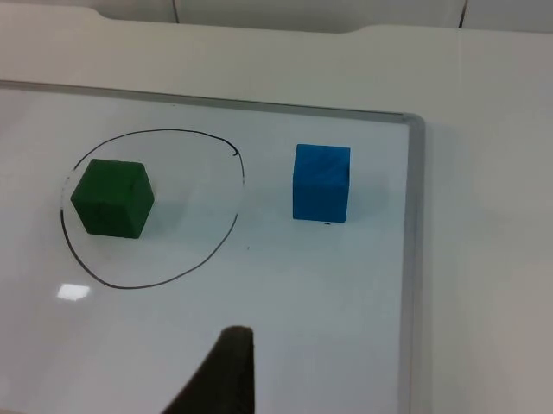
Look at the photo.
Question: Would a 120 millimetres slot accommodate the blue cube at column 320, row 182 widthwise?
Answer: yes

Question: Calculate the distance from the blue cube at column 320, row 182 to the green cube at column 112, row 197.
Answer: 175 millimetres

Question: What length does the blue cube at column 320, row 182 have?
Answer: 69 millimetres

